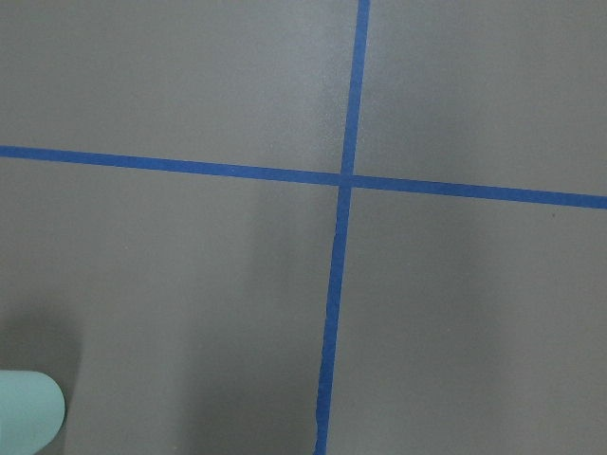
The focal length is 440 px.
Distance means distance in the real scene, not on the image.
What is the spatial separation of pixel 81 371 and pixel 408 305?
0.838 ft

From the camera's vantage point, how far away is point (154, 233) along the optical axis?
0.355 m

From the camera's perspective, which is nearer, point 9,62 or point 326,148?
point 326,148

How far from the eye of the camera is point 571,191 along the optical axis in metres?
0.339

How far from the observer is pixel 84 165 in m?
0.371

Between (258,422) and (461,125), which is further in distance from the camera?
(461,125)

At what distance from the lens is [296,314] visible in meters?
0.334

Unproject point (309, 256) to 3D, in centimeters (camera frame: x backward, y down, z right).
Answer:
(-34.3, 2.4, 0.5)

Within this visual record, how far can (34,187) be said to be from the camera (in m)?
0.370

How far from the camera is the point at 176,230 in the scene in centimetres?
35.4

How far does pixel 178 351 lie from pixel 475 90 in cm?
31.6

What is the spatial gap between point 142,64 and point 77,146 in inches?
3.59

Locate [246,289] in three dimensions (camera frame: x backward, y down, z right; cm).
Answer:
(-34.1, 5.0, -4.5)

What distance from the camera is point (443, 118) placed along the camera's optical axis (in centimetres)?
35.7

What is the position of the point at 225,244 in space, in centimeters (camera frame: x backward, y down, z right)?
(-34.9, 1.5, -6.3)

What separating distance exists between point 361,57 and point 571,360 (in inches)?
11.29

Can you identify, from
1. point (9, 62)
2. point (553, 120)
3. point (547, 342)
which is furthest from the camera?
point (9, 62)

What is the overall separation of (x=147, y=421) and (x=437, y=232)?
0.859ft

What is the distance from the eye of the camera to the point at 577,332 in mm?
319

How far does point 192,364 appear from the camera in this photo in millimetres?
332

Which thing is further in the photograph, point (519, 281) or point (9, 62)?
point (9, 62)

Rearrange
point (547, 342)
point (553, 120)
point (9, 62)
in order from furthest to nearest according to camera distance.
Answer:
point (9, 62)
point (553, 120)
point (547, 342)

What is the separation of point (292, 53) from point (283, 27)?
0.027 meters
